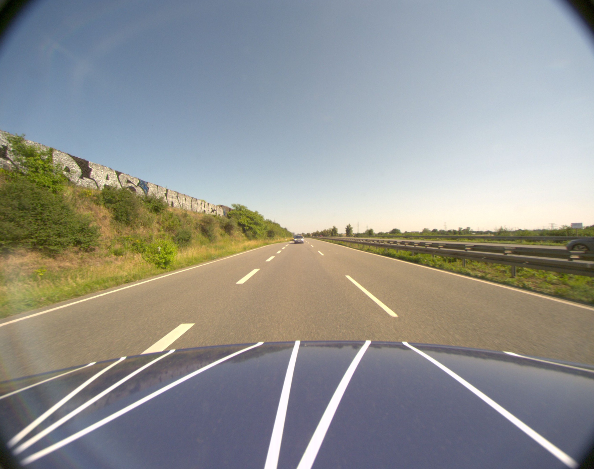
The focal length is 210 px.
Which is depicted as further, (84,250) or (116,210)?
(116,210)

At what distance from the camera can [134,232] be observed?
49.4 feet

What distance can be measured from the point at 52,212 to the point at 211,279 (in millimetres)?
7270

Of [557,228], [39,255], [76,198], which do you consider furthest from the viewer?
[557,228]

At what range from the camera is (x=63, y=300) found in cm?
563

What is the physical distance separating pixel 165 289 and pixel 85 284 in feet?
10.4

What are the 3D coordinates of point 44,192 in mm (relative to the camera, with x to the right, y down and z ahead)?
(-12819, -2269, 10548)

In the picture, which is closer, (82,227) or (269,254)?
(82,227)

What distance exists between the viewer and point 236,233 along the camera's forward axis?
3752 cm

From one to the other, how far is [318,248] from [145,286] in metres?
17.9

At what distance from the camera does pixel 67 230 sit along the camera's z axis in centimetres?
921

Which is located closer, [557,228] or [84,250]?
[84,250]

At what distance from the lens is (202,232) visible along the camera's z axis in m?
25.3

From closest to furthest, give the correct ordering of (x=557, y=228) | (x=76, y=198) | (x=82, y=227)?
1. (x=82, y=227)
2. (x=76, y=198)
3. (x=557, y=228)

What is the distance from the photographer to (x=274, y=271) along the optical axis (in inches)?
389

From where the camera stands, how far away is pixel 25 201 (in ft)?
26.3

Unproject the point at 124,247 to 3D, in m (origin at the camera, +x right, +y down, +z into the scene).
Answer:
(-10.50, 0.64, 12.58)

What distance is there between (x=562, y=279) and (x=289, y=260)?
1164cm

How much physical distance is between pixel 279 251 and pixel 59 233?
15337mm

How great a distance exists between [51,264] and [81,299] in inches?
191

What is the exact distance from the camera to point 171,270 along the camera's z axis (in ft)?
34.5

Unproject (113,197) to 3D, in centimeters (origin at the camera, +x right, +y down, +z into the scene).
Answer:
(-1267, -271, 1431)

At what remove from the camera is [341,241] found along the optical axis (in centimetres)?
3434
